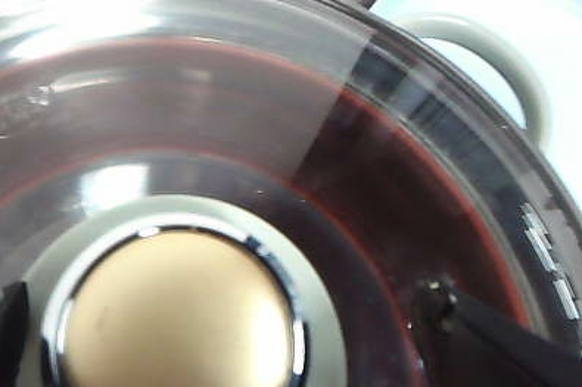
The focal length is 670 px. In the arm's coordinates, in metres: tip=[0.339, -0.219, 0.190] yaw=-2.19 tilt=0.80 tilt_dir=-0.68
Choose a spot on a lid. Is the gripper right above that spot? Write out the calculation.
Lid: pixel (61, 116)
Going straight down, the gripper lands at: (221, 300)
Error right in the image: about -0.045 m
Error up in the image: about 0.066 m
Image right, in the arm's axes = (cos(yaw), sin(yaw)) = (cos(-2.19), sin(-2.19)) = (-0.580, -0.814)
Image up, in the arm's axes = (-sin(yaw), cos(yaw)) = (0.814, -0.580)
Move = error right * image right + error up * image up = -0.045 * (-0.580, -0.814) + 0.066 * (0.814, -0.580) = (0.080, -0.002) m
Goal = tip + move = (0.339, -0.219) + (0.080, -0.002) = (0.419, -0.221) m
Distance to move = sqrt(0.080^2 + (-0.002)^2) = 0.080 m
Lined up (within 0.02 m)? 0.080 >= 0.02, so no
